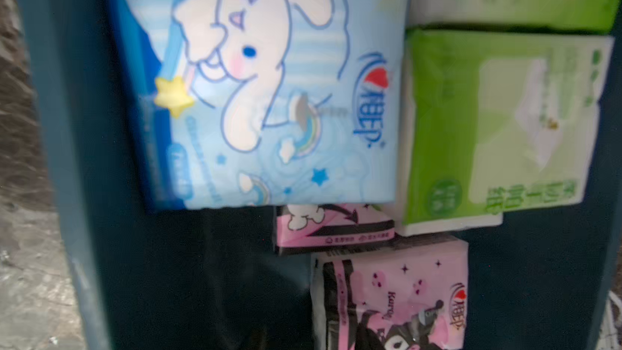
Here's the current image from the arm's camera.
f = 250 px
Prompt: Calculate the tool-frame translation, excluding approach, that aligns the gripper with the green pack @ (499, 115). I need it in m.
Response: Right 0.058 metres; up 0.073 metres

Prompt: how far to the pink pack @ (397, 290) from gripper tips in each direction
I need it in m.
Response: Right 0.039 metres; up 0.001 metres; forward 0.021 metres

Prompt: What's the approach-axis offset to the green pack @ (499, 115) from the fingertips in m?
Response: 0.017 metres

